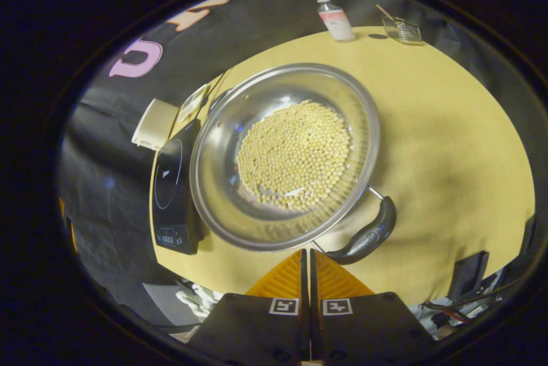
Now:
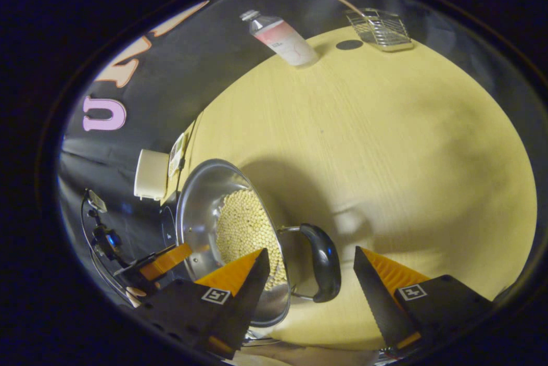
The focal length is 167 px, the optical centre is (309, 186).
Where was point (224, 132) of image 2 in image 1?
hidden
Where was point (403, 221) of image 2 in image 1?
[428, 121]
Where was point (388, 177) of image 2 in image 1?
[412, 97]
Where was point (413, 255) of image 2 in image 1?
[442, 143]
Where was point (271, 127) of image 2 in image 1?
hidden
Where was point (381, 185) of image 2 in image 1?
[409, 100]
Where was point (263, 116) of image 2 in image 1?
hidden
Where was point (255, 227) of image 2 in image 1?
[303, 126]
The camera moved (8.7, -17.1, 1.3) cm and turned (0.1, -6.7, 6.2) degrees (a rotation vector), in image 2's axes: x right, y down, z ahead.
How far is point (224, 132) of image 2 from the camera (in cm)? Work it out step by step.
Same point in image 1: hidden, so can't triangulate
Depth ~ 34.0 cm
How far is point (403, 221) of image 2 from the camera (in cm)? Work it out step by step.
Same point in image 1: (428, 121)
Lens distortion: too large to triangulate
Depth ~ 15.0 cm
